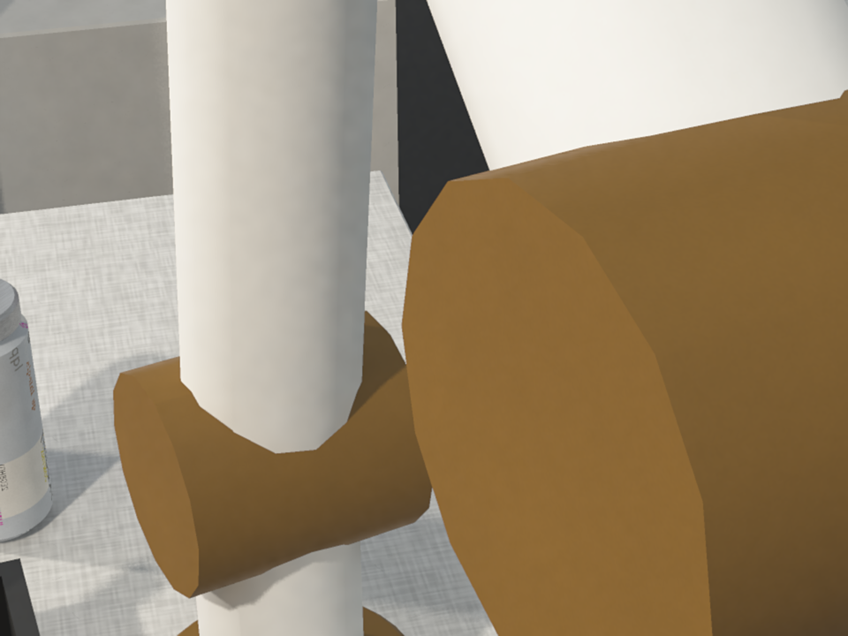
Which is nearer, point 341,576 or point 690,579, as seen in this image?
point 690,579

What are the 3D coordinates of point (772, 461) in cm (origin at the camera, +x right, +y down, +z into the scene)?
(5.0, 2.1, 26.4)

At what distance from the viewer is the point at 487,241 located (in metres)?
0.30

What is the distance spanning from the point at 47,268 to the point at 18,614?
0.45 metres

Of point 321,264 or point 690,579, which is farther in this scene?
point 321,264

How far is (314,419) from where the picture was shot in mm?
730

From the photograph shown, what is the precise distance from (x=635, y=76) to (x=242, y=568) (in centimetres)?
47.0

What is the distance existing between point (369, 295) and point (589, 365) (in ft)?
3.06

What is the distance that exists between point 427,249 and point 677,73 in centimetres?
5.3

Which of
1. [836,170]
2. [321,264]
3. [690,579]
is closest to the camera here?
[690,579]

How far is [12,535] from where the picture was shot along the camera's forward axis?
989 millimetres

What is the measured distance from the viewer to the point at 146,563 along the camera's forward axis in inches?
38.53

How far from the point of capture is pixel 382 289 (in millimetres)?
1217

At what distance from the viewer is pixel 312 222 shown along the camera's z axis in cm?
66.9

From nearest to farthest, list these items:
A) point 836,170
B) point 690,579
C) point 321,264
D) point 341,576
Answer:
point 690,579 < point 836,170 < point 321,264 < point 341,576

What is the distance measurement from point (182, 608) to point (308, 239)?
338mm

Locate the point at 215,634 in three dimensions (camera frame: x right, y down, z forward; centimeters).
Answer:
(-9.1, 13.9, 80.5)

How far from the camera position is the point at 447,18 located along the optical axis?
1.168 feet

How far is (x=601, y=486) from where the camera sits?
0.29 meters

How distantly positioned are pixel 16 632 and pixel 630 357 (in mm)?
610

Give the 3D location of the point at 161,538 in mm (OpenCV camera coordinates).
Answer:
(-111, 93, 776)

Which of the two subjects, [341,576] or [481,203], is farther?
[341,576]

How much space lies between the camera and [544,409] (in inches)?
11.66
